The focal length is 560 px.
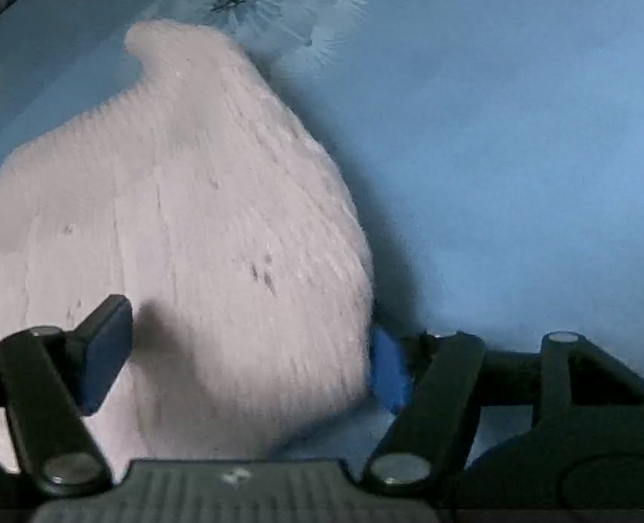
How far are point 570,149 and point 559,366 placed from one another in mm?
97

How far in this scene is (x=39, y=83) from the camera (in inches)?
15.58

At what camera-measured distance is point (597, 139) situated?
15.6 cm

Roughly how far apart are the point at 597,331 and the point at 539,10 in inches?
5.11

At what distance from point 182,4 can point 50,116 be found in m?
0.114

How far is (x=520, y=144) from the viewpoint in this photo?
169mm

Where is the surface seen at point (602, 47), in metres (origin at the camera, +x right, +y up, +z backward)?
(0.102, 0.070, -0.170)

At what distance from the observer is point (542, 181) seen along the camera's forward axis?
0.520 ft

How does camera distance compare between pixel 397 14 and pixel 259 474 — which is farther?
pixel 397 14

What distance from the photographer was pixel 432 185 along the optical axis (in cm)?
17.6

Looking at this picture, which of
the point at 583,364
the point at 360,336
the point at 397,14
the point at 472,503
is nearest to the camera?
the point at 472,503

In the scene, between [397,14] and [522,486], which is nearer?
[522,486]

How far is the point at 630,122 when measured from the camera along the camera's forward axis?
153mm

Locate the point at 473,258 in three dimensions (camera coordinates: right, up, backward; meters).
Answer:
(0.043, 0.000, -0.157)

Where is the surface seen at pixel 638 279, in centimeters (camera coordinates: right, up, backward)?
(8.3, -0.8, -13.1)

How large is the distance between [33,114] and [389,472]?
0.362 m

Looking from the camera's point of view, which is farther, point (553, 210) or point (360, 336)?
point (553, 210)

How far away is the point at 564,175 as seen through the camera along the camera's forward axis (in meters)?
0.156

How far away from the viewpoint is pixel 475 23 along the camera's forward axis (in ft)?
0.669

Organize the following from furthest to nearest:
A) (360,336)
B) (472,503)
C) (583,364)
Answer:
(360,336)
(583,364)
(472,503)

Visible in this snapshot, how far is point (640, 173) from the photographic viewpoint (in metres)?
0.144

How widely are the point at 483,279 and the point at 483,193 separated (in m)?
0.030

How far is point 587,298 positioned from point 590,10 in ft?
0.381
